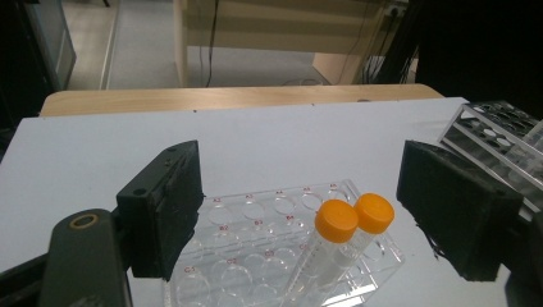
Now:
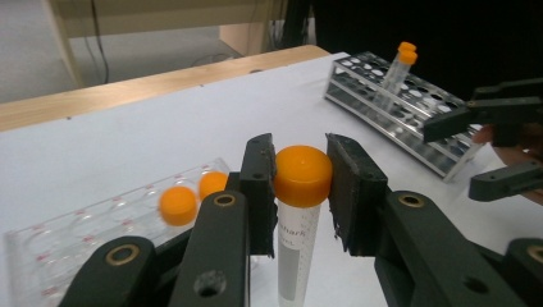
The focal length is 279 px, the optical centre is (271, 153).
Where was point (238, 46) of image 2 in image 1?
[329, 75]
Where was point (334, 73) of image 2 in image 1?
[459, 117]
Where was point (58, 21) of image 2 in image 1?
[184, 30]
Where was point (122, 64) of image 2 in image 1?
[221, 74]
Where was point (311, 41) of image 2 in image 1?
[409, 81]
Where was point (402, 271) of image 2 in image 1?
on the gripper
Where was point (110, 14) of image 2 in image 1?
[227, 30]
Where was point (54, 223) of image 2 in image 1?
hidden
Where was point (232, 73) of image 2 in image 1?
[340, 98]
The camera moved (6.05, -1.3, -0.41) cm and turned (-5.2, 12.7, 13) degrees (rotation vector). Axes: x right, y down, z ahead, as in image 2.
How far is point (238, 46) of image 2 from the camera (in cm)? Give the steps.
In image 1: (329, 75)
Lens distortion: small
Corrected for the turn = (329, 75) rotated by (5.2, -12.7, -13) degrees = (245, 44)
Disparity in x = 245 - 238 = 7 px, too small to triangulate
Estimated depth ~ 211.3 cm
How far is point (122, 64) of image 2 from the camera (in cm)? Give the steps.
In image 1: (221, 74)
Lens distortion: small
Corrected for the turn = (221, 74) rotated by (5.2, -12.7, -13) degrees = (129, 61)
Disparity in x = 129 - 122 = 7 px, too small to triangulate
Estimated depth ~ 177.9 cm
